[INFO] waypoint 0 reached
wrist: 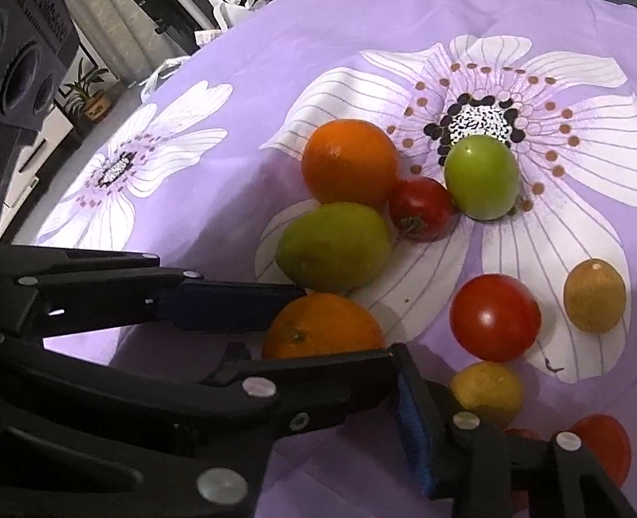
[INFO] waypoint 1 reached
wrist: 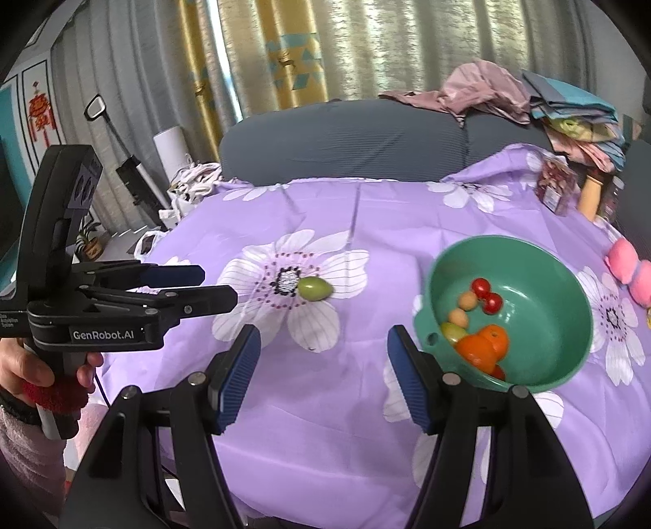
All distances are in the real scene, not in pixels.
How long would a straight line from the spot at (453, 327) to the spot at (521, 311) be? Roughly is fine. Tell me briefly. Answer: About 12 cm.
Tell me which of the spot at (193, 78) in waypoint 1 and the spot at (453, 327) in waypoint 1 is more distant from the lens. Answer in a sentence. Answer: I'd go with the spot at (193, 78) in waypoint 1.
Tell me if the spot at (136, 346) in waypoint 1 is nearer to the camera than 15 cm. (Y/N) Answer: Y
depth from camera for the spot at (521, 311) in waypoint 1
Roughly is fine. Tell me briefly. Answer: 25 cm, roughly.
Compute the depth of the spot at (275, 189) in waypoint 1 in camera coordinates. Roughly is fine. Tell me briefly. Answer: 62 cm.
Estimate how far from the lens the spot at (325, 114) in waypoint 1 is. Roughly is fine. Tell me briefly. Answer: Close to 62 cm.
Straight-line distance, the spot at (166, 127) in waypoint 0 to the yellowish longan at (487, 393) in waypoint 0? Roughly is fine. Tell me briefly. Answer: Looks like 34 cm.
